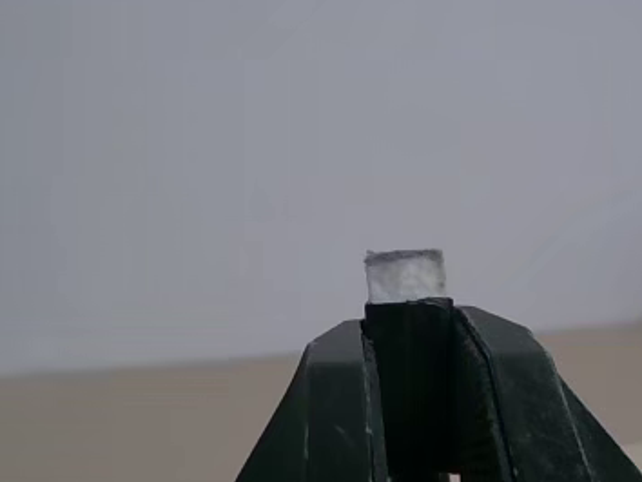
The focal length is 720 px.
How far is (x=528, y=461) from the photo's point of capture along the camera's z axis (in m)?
0.064

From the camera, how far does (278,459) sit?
0.069 metres

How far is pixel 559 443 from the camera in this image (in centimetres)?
6.6

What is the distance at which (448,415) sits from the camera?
9.3 cm

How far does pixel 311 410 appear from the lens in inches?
2.94

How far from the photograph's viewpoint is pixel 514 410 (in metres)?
0.070

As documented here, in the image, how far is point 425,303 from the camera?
93 mm

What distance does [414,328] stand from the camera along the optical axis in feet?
0.305
